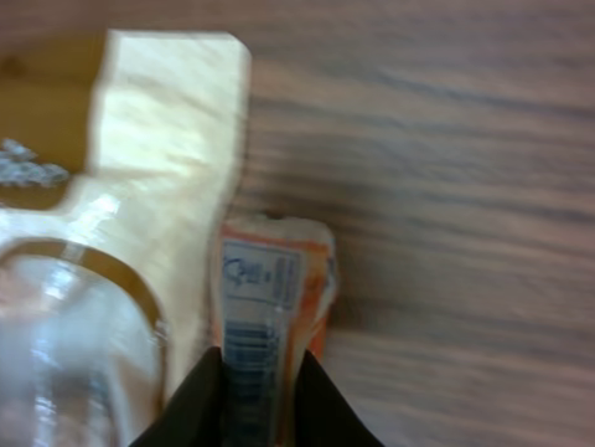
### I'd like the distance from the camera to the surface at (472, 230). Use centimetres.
Close to 12.7 centimetres.

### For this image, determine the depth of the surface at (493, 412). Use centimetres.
The camera is 12.7 centimetres from the surface at (493, 412).

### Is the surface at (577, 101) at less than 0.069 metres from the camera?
no

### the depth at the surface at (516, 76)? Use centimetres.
Around 12.5 centimetres.

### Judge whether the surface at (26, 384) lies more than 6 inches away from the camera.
no

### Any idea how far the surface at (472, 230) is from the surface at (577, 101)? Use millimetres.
Around 48 millimetres.

